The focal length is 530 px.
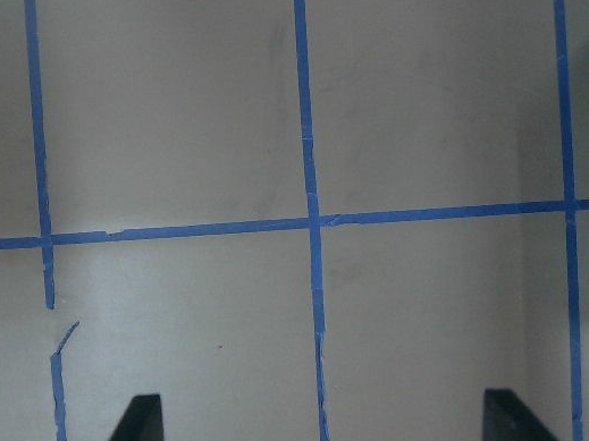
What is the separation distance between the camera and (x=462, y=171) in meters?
0.490

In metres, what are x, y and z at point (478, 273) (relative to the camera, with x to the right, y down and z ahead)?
(0.170, 0.049, 0.495)

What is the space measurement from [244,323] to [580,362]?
31.7cm

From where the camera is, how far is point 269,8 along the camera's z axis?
18.73 inches

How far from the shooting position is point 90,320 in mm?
486

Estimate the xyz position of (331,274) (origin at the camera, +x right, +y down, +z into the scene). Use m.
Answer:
(0.035, 0.050, 0.491)

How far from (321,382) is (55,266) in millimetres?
269

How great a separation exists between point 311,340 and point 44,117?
0.320 meters

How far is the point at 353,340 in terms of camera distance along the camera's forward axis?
495 mm

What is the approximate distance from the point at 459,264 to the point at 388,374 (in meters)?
0.122

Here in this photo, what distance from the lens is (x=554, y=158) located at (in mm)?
492

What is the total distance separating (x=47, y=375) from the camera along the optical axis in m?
0.487

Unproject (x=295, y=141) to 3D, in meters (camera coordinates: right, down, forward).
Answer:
(0.001, -0.073, 0.483)

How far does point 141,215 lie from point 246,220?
0.097 metres

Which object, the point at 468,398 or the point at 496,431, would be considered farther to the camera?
the point at 468,398

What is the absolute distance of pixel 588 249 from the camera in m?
0.498

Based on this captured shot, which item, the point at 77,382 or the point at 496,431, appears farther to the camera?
the point at 77,382

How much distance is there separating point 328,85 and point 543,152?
0.207 metres

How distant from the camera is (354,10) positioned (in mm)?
479

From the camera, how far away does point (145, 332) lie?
0.488 metres
